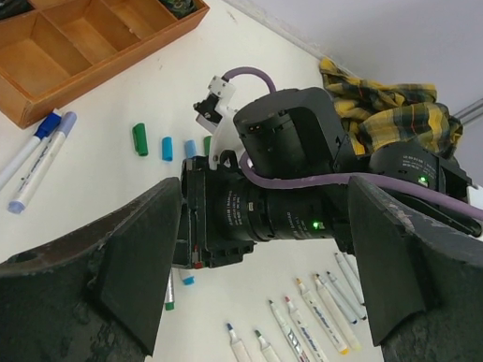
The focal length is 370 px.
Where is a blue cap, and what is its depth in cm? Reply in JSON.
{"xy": [51, 121], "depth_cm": 37.6}
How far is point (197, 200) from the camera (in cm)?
31.5
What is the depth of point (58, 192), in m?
0.357
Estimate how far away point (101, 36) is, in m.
0.486
